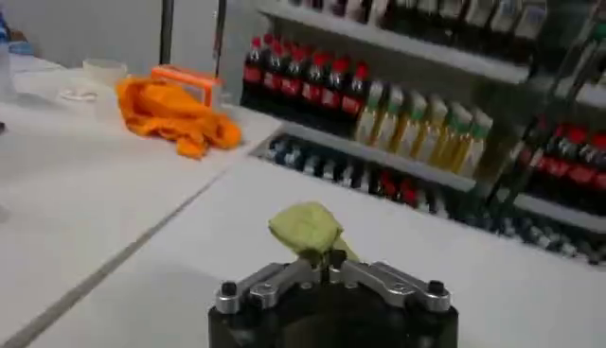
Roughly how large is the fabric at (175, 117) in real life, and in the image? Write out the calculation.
True span ≈ 24.7 cm
Edge pixels: (117, 90), (236, 146)
Span in the image = sqrt((236 - 117)^2 + (146 - 90)^2) = 132 px
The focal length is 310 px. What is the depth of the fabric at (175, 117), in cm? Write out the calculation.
Distance = focal length * true span / span in the image = 310 * 24.7 / 132 = 58.0 cm
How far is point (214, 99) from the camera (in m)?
0.723
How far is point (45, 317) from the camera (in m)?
0.248
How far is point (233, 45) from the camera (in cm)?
136.4
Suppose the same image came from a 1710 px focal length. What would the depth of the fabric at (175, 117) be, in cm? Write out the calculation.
Distance = focal length * true span / span in the image = 1710 * 24.7 / 132 = 320.0 cm
